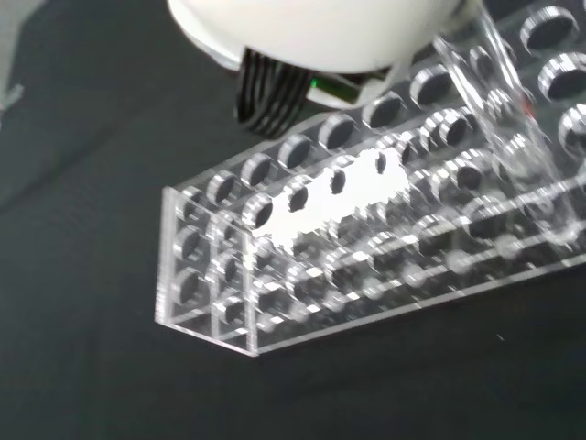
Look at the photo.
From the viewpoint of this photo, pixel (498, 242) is 265 mm away.
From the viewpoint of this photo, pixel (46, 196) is 551 mm away.
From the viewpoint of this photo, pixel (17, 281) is 521 mm away.
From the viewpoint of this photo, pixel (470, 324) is 264 mm away.
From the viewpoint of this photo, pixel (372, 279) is 296 mm away.
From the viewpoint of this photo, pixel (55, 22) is 705 mm away.
